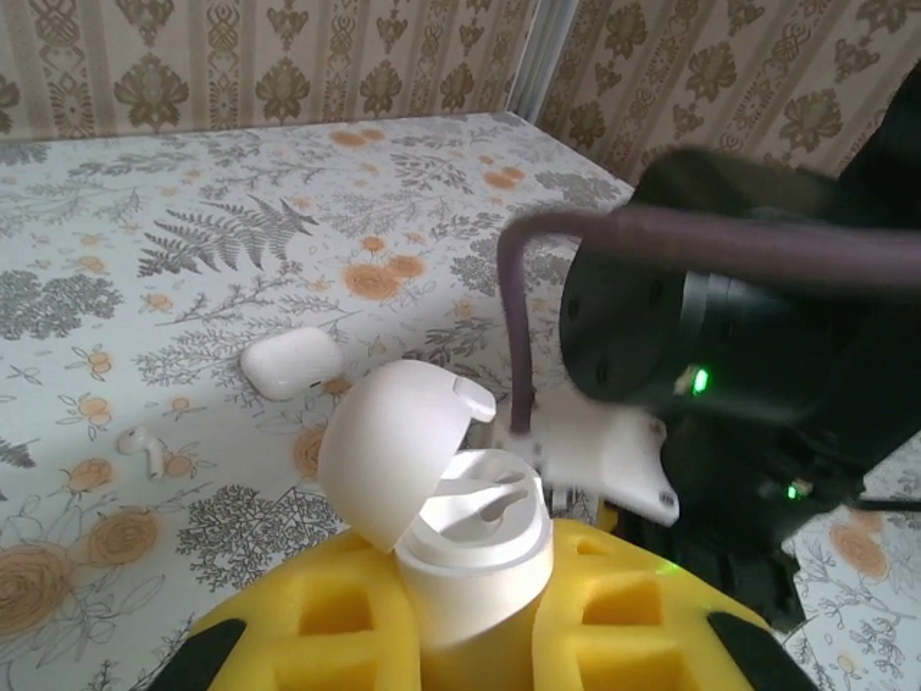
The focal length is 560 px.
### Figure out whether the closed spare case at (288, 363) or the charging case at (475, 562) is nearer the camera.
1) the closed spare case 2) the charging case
2)

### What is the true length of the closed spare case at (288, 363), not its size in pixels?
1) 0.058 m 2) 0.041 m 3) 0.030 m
1)

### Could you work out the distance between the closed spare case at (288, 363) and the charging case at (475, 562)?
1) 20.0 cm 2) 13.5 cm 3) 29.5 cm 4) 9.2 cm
3)

